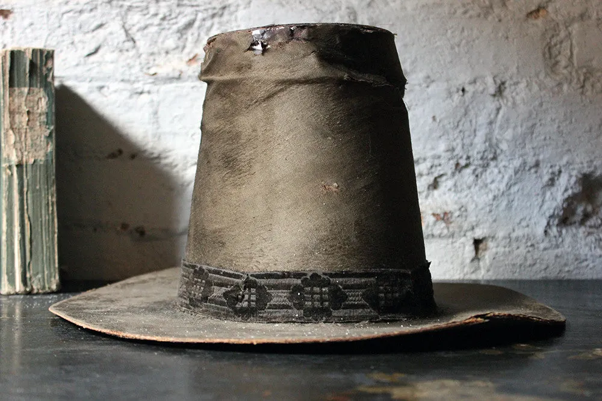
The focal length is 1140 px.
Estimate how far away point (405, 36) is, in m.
1.142
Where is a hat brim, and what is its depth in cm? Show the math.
Location: (176, 325)
Edges: (50, 307), (563, 318)
Size in the image = sqrt((563 - 50)^2 + (318 - 307)^2) = 513 px
True size ≈ 37.8 cm
Distance from the camera = focal length * true size / size in the image = 1140 * 37.8 / 513 = 84.0 cm
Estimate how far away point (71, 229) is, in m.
1.164
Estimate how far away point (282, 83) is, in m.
0.822
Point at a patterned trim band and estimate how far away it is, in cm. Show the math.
Location: (306, 295)
Edges: (178, 293), (431, 295)
Size in the image = sqrt((431 - 178)^2 + (295 - 293)^2) = 253 px
True size ≈ 18.1 cm
Distance from the camera = focal length * true size / size in the image = 1140 * 18.1 / 253 = 81.6 cm
